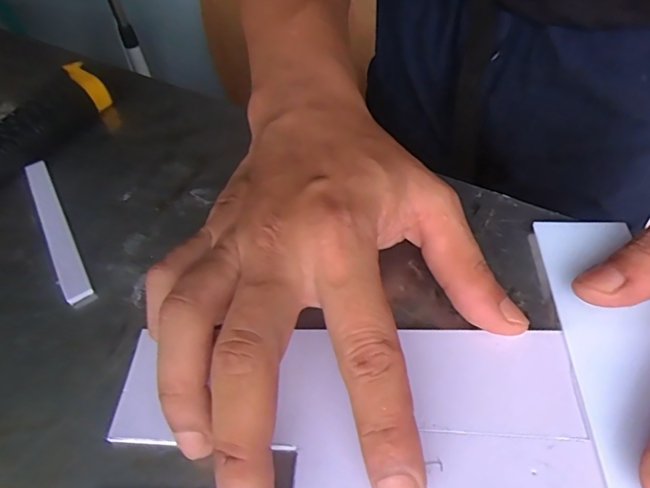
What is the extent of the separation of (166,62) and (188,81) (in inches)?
4.18

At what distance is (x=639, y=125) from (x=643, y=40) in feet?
0.238

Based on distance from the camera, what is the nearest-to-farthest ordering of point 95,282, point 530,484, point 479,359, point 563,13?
point 530,484 → point 479,359 → point 95,282 → point 563,13

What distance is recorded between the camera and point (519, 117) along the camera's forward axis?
457mm

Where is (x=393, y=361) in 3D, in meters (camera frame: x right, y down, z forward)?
(0.022, 0.037, 0.145)

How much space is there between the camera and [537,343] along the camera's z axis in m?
0.170

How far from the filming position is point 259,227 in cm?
16.6

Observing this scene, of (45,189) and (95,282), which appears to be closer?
(95,282)

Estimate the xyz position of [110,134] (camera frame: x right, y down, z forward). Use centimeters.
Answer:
(-13.3, -6.8, 28.5)

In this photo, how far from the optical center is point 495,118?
46.2 cm

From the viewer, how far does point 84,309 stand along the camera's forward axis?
203 mm

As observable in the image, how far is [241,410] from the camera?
13.2cm

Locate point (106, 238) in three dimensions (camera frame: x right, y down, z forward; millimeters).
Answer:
(-107, -3, 223)

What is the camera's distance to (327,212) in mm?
157

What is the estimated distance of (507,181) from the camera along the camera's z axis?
0.487 m

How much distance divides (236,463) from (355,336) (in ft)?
0.165

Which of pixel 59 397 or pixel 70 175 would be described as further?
pixel 70 175

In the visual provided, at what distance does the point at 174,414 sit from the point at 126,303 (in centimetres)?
7.3

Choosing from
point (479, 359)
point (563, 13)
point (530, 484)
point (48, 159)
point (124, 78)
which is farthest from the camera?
point (563, 13)

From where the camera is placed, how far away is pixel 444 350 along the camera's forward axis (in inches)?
6.74

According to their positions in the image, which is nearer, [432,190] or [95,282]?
[432,190]

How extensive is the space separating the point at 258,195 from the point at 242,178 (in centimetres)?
2.6

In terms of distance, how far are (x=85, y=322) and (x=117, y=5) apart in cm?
113.1
